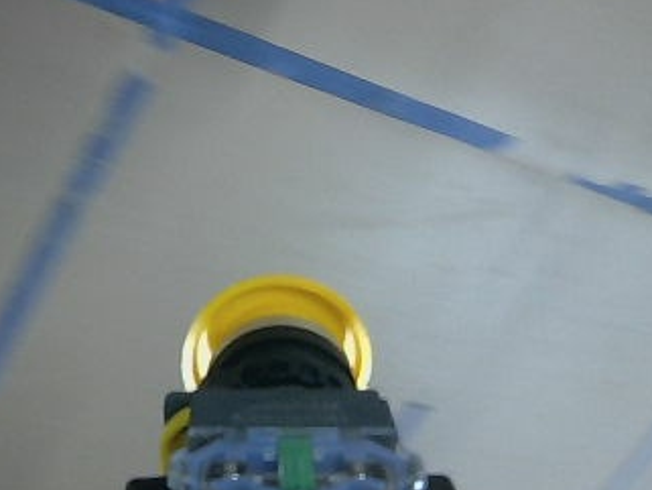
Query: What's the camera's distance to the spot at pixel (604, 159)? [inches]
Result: 18.6in
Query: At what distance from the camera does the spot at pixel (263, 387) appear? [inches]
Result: 6.6in
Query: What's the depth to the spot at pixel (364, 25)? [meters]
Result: 0.353m
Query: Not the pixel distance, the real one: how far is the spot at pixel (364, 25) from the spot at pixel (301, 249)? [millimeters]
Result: 99mm
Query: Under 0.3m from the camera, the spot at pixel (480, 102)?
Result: no
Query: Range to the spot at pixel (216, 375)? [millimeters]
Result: 175mm
